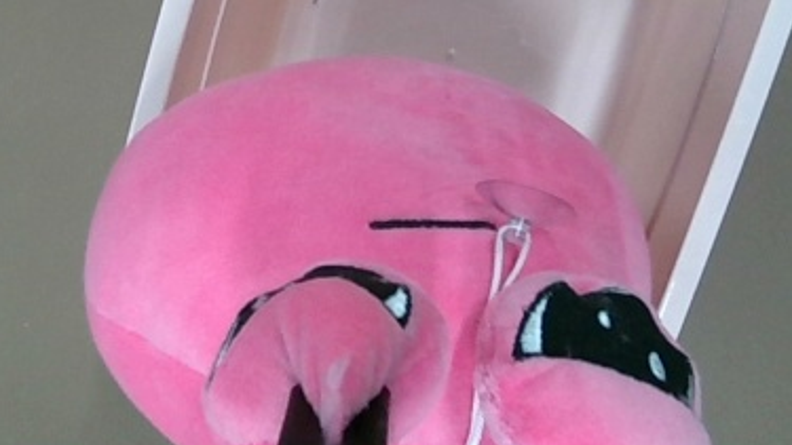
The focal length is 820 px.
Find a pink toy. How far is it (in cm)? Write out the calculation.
Position in the image: (353, 226)
Endpoints: (91, 229), (656, 322)
Size in the image = sqrt((656 - 91)^2 + (322 - 229)^2) = 573 px
Actual size: about 15.2 cm
Depth = focal length * actual size / size in the image = 820 * 15.2 / 573 = 21.8 cm
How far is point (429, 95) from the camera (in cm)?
23.0
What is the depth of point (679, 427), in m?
0.172
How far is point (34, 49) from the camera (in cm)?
47.3
